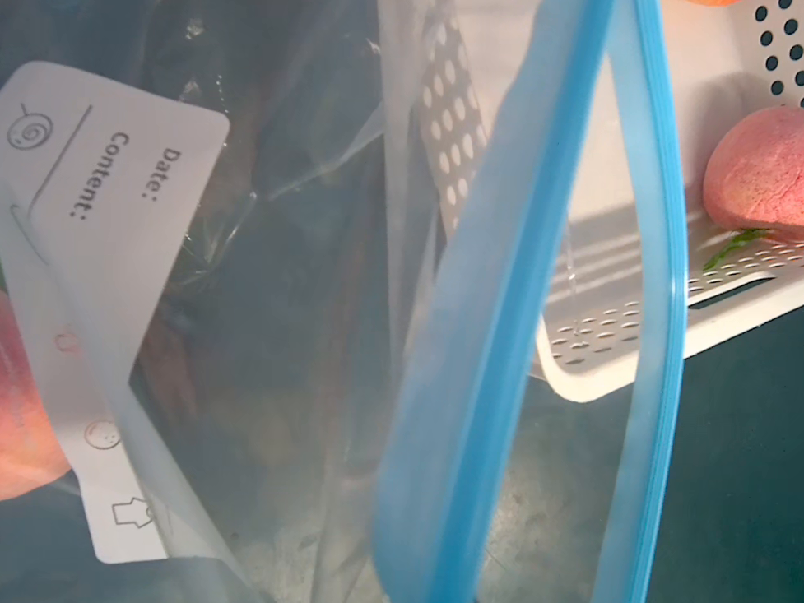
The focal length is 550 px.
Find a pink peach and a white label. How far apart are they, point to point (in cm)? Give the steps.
Pink peach: at (783, 165), depth: about 29.1 cm
White label: at (86, 158), depth: about 18.5 cm
Offset across the image: about 30.1 cm
Depth offset = 29.1 - 18.5 = 10.6 cm
Total distance = sqrt(offset across the image^2 + depth offset^2) = sqrt(30.1^2 + 10.6^2) = 31.9 cm
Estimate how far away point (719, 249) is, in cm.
32.2
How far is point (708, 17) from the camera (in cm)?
34.3
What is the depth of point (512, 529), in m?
0.28
